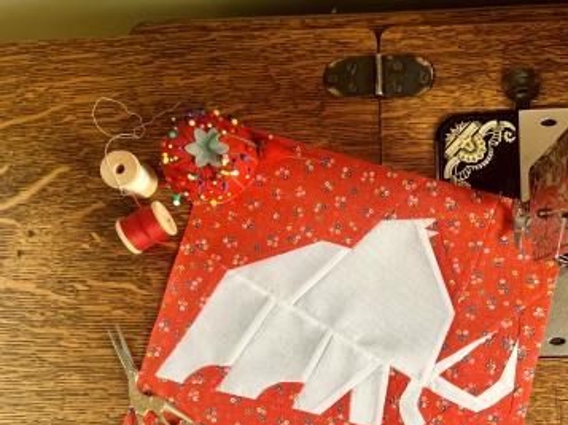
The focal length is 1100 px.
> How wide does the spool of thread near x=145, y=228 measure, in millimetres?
approximately 27 millimetres
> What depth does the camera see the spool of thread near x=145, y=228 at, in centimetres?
approximately 78.7 centimetres
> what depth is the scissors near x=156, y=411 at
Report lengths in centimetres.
approximately 78.8 centimetres
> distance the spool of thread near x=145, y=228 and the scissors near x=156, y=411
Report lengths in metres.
approximately 0.132 metres
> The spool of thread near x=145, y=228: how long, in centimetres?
approximately 3.9 centimetres
